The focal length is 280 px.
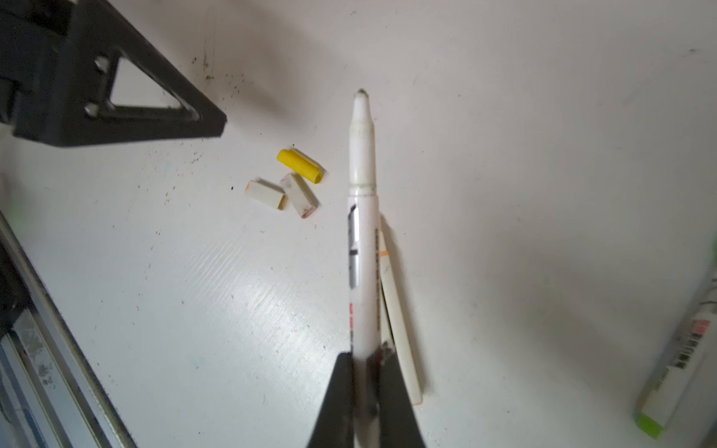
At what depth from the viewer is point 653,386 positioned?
165 mm

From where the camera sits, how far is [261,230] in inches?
9.68

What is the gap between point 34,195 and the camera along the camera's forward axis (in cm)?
32.6

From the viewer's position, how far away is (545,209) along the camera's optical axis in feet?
0.634

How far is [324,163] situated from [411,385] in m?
0.169

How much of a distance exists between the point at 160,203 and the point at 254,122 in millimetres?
120

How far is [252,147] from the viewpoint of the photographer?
26.2 cm

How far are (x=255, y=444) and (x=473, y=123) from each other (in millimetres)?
281

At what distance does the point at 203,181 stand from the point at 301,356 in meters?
0.176

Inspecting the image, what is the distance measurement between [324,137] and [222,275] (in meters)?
0.143

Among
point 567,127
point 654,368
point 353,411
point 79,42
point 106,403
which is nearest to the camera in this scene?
point 353,411

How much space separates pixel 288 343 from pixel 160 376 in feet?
0.395

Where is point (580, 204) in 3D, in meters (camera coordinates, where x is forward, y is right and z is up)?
(0.189, 0.151, 0.013)

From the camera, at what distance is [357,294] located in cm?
8.4

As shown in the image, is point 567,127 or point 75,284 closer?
point 567,127

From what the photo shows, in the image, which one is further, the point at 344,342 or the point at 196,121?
the point at 344,342

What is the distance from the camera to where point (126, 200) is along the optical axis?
291 mm

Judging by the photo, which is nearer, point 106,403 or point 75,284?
point 106,403

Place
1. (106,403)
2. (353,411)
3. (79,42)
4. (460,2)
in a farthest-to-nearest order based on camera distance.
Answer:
(106,403), (460,2), (79,42), (353,411)

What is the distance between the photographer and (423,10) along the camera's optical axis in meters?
0.240

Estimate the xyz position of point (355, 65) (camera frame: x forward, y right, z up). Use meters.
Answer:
(0.249, -0.003, 0.135)

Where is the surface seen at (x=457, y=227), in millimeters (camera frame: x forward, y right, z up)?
(206, 73, -2)

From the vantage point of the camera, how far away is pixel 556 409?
176 mm
